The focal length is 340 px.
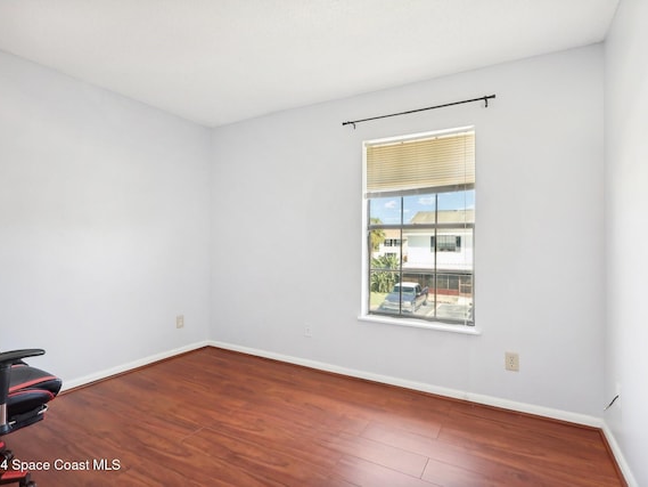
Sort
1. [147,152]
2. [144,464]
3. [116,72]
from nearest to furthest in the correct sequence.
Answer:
[144,464] < [116,72] < [147,152]

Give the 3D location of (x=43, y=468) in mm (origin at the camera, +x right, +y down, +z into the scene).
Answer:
(-1511, 1211, 1841)

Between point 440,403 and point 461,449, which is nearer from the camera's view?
point 461,449

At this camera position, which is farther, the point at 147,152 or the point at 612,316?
the point at 147,152

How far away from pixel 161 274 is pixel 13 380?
6.28ft

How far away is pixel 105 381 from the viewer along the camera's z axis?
9.92ft

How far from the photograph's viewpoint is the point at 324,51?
244 centimetres

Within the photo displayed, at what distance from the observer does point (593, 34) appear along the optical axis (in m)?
2.15

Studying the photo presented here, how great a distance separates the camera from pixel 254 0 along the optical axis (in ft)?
6.34

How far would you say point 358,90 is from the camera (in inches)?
120

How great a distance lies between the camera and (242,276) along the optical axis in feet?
12.7

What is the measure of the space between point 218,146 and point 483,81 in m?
2.94

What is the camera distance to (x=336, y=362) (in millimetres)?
3244

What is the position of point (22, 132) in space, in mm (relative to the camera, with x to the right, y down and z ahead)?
(-2306, -845, 2611)

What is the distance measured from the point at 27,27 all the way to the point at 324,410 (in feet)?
10.8

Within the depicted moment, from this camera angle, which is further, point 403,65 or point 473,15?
point 403,65

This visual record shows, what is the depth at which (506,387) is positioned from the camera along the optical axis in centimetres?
250

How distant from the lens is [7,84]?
2.54 metres

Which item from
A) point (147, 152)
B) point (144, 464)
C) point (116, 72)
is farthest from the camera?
point (147, 152)

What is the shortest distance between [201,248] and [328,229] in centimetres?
170

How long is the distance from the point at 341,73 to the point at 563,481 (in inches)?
119

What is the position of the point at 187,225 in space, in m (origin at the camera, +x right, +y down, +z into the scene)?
(-1.57, -0.21, 3.88)

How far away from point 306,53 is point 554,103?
181 centimetres
